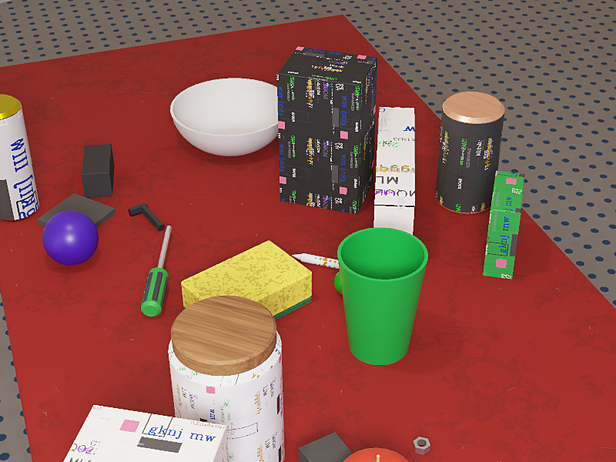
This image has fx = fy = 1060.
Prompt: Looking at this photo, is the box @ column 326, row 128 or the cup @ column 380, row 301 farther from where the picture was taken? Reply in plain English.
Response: The box is the more distant one.

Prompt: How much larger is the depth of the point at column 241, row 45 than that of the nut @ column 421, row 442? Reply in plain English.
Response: by 63.1 centimetres

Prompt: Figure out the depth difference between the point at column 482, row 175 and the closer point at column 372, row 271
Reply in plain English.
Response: Looks like 15.4 centimetres.

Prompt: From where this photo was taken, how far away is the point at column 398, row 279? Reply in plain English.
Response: That's 90.5 centimetres.

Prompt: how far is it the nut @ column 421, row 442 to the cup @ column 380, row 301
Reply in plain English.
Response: 12.4 centimetres

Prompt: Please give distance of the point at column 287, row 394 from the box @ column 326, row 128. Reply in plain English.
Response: 31.2 centimetres

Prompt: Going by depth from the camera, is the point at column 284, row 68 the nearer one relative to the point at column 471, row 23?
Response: Yep

